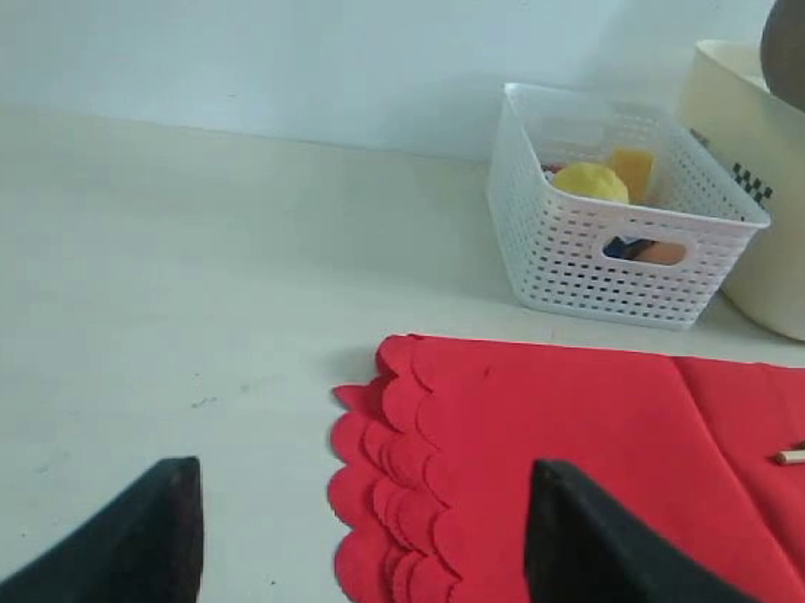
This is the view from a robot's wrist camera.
Where's the red cloth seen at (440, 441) relative to the claw, left or right?
right
Is the gripper going to be short of the red cloth even after moving 20 in in the direction it points? Return a boolean.
false
